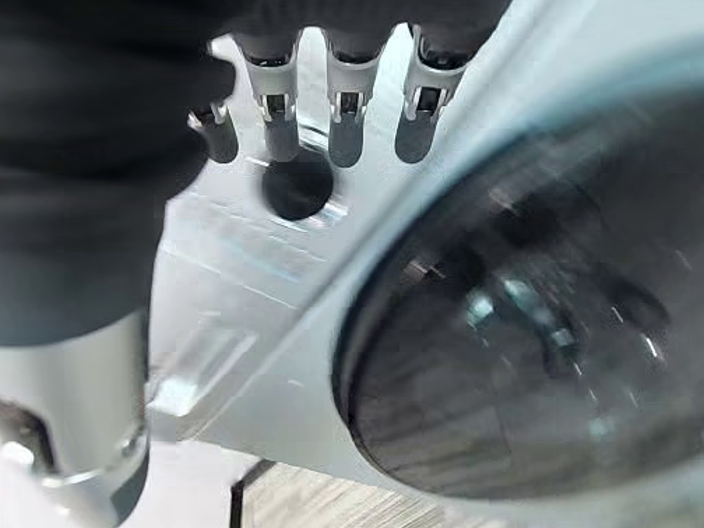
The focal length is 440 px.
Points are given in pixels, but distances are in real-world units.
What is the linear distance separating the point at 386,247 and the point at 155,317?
174 millimetres

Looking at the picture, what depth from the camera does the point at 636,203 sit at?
0.271 metres

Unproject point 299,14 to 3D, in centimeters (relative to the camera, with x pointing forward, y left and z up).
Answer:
(8.0, 1.0, 4.6)

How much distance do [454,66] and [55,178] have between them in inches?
4.15

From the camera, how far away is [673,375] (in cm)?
36.7

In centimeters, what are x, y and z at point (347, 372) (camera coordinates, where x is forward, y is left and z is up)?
(34.6, 0.5, -8.5)

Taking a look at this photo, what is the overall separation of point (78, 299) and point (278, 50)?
0.089m

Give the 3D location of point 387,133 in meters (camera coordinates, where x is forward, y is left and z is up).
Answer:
(0.244, -0.019, 0.072)

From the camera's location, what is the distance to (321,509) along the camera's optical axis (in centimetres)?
117.8

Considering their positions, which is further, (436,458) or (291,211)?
(436,458)

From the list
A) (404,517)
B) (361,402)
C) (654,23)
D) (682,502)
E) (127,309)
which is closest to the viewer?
(127,309)

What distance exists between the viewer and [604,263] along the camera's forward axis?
293 millimetres

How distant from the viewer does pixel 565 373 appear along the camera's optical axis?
1.162 feet

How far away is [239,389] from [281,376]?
3.9cm

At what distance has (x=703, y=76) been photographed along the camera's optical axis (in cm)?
25.3

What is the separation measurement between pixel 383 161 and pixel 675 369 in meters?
0.288

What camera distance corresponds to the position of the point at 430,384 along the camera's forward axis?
1.146 feet

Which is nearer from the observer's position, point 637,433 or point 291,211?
point 291,211

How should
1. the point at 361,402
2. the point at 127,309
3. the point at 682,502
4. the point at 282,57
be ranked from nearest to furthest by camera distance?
the point at 127,309 < the point at 282,57 < the point at 361,402 < the point at 682,502

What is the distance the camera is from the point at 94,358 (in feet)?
0.218

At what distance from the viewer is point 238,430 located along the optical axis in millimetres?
394

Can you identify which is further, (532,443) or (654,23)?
(532,443)

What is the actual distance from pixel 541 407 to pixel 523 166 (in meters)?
0.215
